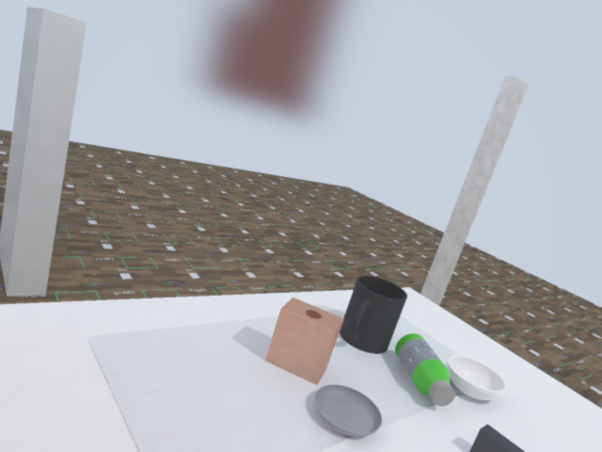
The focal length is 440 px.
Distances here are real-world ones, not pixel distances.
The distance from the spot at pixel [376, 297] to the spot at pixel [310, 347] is 15 centimeters.
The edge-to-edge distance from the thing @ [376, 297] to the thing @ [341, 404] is 10 centimeters.
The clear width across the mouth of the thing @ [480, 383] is 8 centimeters.
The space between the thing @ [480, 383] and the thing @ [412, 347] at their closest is 2 centimeters.
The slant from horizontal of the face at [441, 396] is 90 deg.
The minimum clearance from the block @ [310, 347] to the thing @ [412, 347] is 12 centimeters.
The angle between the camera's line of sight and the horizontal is 15 deg.
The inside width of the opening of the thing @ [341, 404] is 8 centimeters.
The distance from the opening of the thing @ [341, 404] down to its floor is 1 centimeter.
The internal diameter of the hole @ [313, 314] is 2 centimeters.
